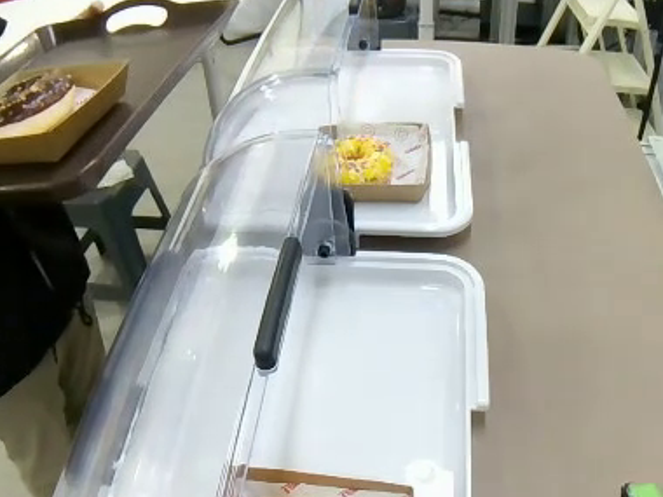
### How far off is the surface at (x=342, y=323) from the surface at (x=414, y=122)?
Around 0.330 m, point to point.

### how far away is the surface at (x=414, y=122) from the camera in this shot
Depth: 0.803 m.

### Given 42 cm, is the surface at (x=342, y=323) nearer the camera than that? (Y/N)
N

